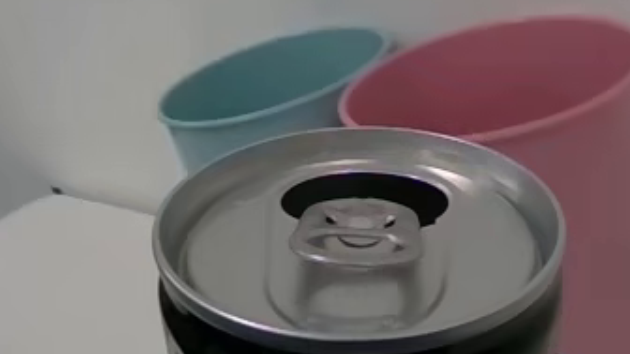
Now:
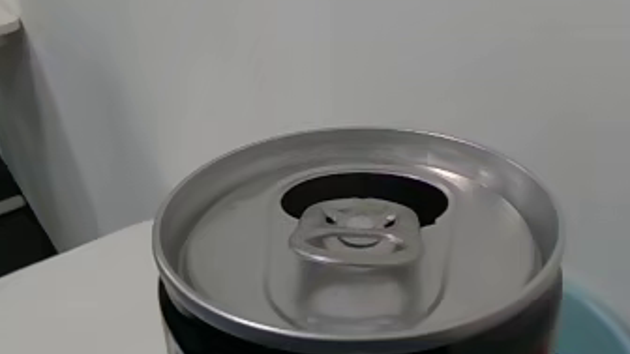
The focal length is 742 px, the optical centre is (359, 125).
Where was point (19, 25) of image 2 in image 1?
out of view
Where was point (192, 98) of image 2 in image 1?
[31, 63]
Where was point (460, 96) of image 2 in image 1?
out of view
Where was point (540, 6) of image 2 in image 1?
out of view
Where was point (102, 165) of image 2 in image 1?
out of view
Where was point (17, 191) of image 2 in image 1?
out of view
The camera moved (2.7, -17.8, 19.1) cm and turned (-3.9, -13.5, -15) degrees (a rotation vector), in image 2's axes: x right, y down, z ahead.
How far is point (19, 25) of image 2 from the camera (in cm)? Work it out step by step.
Match in image 1: out of view, so can't triangulate
Depth ≈ 141.9 cm
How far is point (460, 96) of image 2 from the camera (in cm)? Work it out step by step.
Match in image 1: out of view, so can't triangulate
Depth ≈ 37.6 cm
